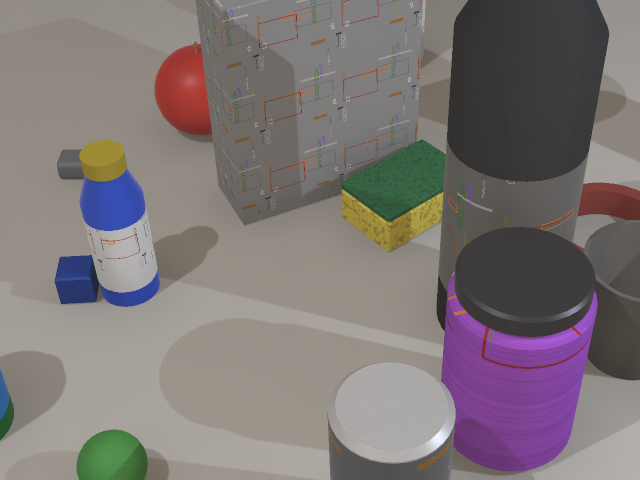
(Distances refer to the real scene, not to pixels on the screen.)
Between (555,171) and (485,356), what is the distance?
12.0 centimetres

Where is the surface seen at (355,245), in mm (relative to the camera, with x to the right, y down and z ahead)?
(28, 4, 798)

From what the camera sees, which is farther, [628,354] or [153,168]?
[153,168]

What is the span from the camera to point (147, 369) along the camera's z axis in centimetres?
70.9

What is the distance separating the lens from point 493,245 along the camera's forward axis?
23.23 inches

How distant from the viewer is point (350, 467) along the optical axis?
0.518 metres

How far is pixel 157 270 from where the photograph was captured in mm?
764

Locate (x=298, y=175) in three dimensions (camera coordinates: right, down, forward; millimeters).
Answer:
(-17, -51, 812)

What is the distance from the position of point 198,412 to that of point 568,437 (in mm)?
241

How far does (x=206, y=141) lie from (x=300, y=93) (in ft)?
0.559

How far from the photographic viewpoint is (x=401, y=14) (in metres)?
0.760

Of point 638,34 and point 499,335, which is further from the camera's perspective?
point 638,34

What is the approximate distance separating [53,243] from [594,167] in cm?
45.3

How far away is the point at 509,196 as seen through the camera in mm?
613

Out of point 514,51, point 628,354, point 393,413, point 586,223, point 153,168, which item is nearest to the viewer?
point 393,413

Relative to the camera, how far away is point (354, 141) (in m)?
0.817

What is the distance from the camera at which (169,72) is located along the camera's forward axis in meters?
0.871
